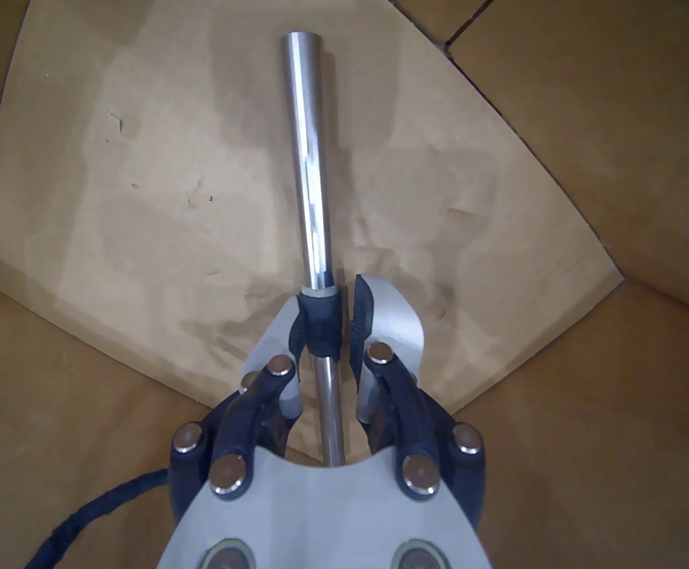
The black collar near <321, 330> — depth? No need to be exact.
About 12 cm

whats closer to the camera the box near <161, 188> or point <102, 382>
The box near <161, 188>

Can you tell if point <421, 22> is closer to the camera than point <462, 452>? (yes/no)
No

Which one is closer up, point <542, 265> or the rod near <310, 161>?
The rod near <310, 161>

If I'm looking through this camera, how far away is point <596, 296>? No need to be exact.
About 13 cm

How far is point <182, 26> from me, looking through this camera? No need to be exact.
About 9 cm

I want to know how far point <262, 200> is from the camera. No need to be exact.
About 12 cm

